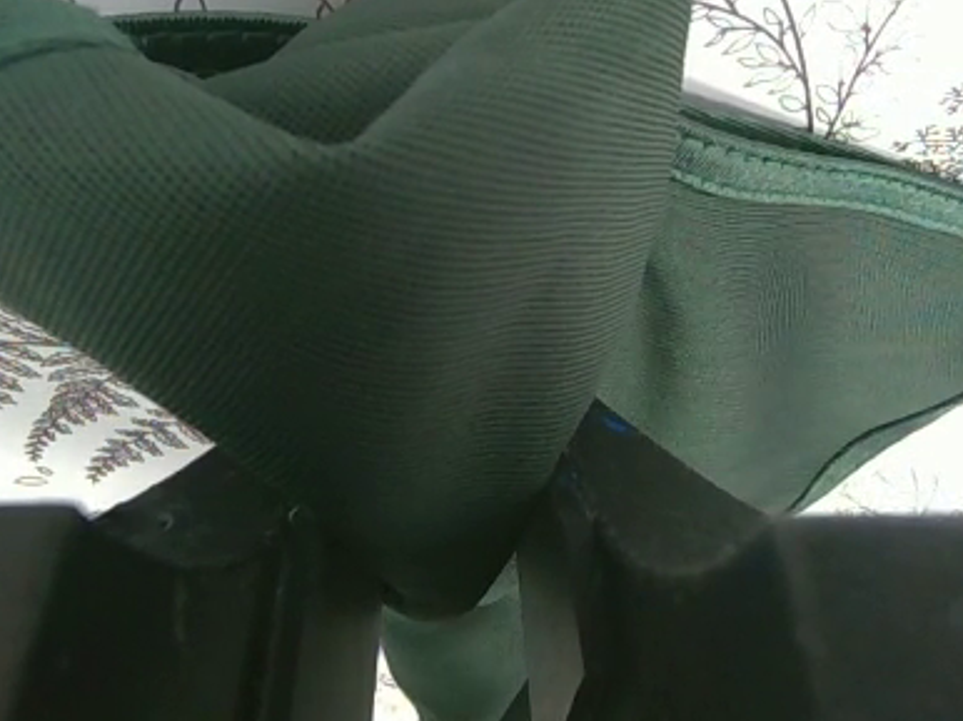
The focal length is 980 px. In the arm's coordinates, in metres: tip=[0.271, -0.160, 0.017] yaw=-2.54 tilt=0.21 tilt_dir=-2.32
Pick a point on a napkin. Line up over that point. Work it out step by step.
Napkin: at (328, 263)
Where the gripper would land: (443, 320)
Offset right in the image ≈ -0.016 m
Offset up in the image ≈ 0.065 m
Image right, in the arm's axes = (cos(yaw), sin(yaw)) = (cos(-2.54), sin(-2.54)) = (-0.824, -0.566)
Image up, in the arm's axes = (-sin(yaw), cos(yaw)) = (0.566, -0.824)
Move = offset right × image right + offset up × image up = -0.016 × (-0.824, -0.566) + 0.065 × (0.566, -0.824) = (0.050, -0.045) m
Goal = tip + move = (0.271, -0.160) + (0.050, -0.045) = (0.321, -0.205) m
Length of the move = √(0.050² + (-0.045)²) = 0.067 m
Lined up already (within 0.02 m)? 0.067 ≥ 0.02, so no
